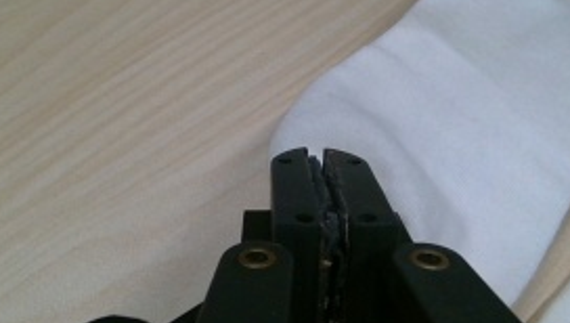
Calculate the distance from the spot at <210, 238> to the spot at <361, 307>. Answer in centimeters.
Around 7.9 cm.
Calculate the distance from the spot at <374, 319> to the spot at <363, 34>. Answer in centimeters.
Around 14.6 cm.
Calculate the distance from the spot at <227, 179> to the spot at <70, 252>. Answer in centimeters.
Around 5.6 cm.
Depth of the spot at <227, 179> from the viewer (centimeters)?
Estimated at 16.0 cm.
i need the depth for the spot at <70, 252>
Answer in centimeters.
Depth: 14.3 cm.
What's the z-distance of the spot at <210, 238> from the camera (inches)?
Somewhere near 5.8 in.
